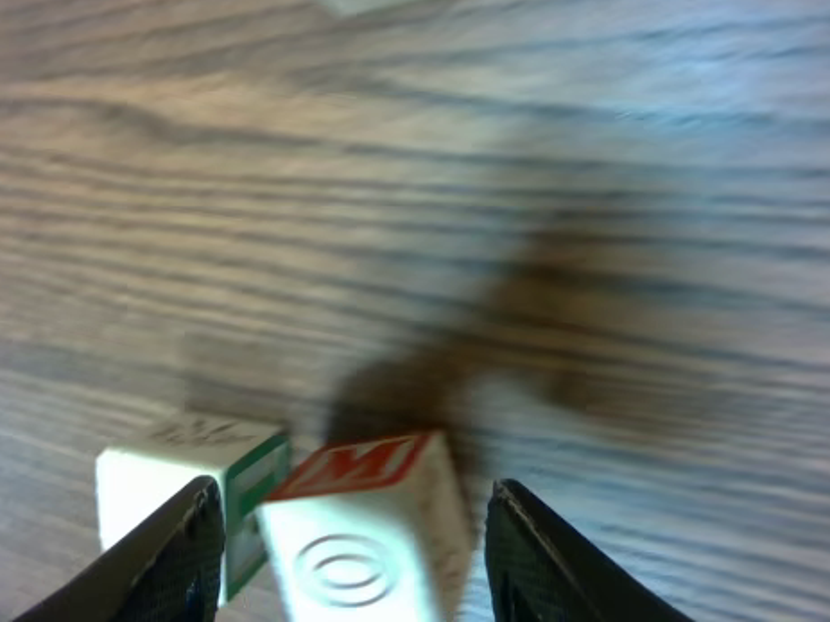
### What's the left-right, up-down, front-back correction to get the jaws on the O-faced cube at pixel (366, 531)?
0.1 in to the right; 0.3 in down; 0.1 in forward

